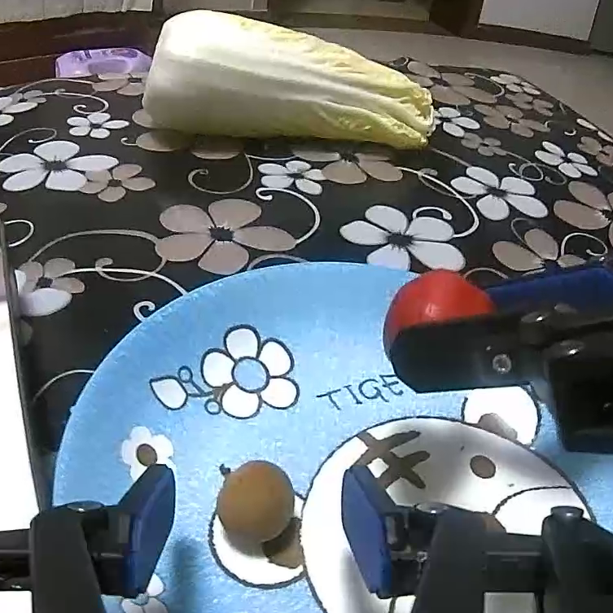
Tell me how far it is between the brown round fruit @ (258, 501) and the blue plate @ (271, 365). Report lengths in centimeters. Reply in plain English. Straight line: 8 cm.
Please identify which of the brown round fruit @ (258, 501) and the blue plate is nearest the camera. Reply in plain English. Should be the brown round fruit.
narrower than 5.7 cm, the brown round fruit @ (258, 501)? yes
